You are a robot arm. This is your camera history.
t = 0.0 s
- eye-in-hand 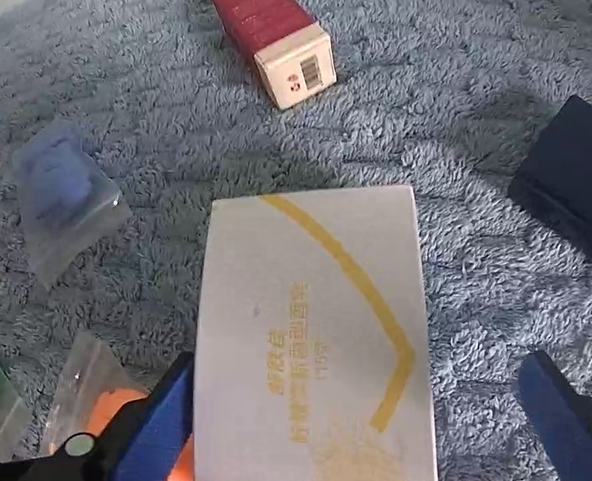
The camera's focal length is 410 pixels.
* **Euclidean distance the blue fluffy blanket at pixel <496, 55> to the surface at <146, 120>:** 0.17m
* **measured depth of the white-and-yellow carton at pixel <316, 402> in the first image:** 0.09m
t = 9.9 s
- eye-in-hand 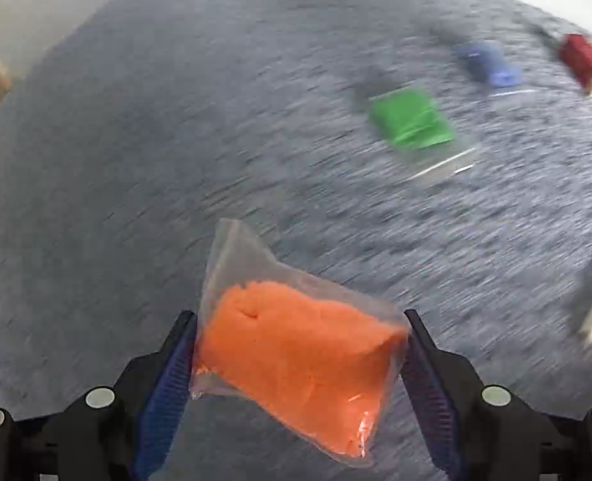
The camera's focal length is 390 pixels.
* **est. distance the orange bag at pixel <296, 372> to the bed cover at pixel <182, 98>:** 0.29m
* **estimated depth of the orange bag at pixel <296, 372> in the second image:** 0.10m
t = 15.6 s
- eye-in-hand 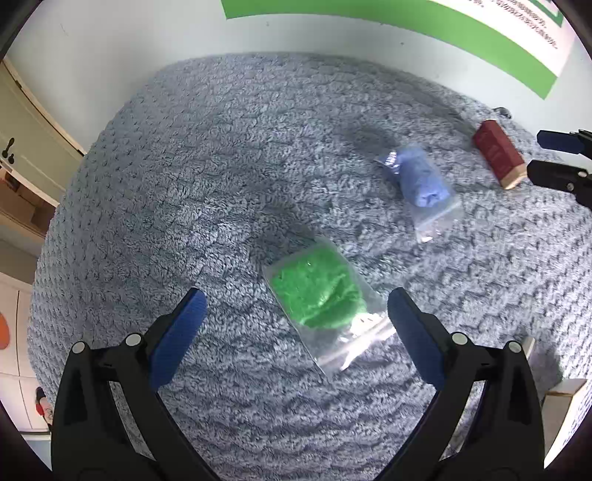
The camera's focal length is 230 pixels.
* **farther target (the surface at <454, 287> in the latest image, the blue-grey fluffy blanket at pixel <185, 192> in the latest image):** the blue-grey fluffy blanket at pixel <185, 192> in the latest image
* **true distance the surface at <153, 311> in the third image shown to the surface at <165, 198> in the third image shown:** 0.11m
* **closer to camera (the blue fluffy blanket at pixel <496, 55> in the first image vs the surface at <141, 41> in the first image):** the blue fluffy blanket at pixel <496, 55> in the first image
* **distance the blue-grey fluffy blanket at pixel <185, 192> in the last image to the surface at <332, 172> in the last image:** 0.13m
